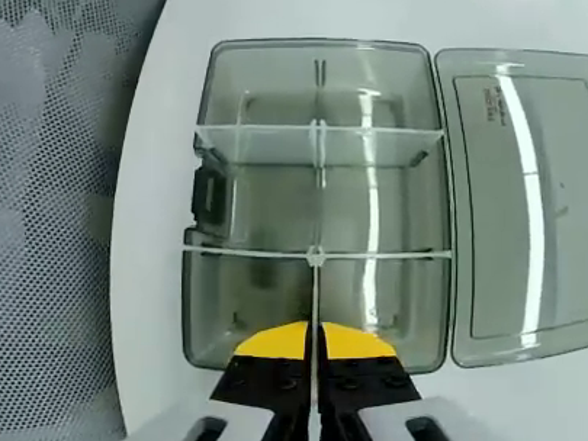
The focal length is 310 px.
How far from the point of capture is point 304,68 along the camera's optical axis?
0.523 feet

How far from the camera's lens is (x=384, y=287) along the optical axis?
163 millimetres

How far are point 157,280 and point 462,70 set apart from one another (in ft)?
0.709

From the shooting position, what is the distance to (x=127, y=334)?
0.559ft

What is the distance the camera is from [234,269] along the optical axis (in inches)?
6.75

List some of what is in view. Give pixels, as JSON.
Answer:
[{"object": "divider", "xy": [314, 299]}, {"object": "clear plastic compartment box", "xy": [317, 205]}]

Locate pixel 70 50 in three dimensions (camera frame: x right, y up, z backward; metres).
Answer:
(-0.172, 0.122, -0.158)

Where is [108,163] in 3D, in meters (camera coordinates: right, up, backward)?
(-0.146, 0.041, -0.205)

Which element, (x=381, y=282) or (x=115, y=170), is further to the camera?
(x=115, y=170)

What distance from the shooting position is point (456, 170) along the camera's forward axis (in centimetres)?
13.1

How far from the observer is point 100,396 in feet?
0.553

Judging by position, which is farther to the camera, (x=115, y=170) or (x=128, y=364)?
(x=115, y=170)

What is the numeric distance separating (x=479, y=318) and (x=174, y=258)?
0.555 feet

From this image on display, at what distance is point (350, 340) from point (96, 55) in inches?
10.09

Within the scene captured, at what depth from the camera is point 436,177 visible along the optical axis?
0.130 meters

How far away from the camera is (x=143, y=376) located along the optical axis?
16.6cm

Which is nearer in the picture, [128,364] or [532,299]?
[532,299]

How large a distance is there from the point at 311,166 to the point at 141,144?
11.7 cm
